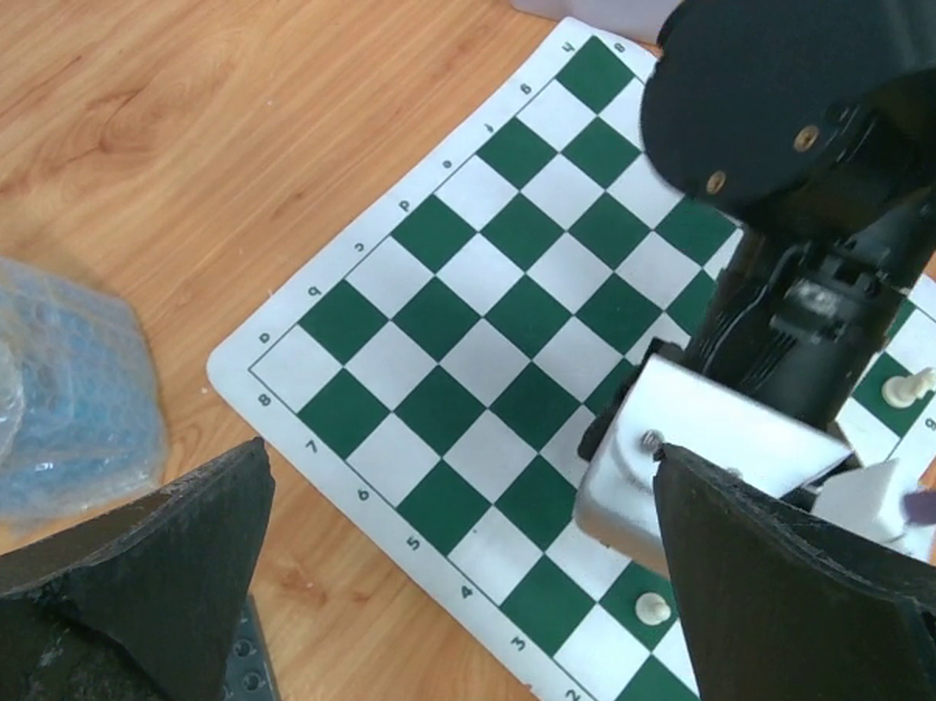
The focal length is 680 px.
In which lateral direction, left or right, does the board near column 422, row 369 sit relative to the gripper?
left
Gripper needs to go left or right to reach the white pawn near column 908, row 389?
right
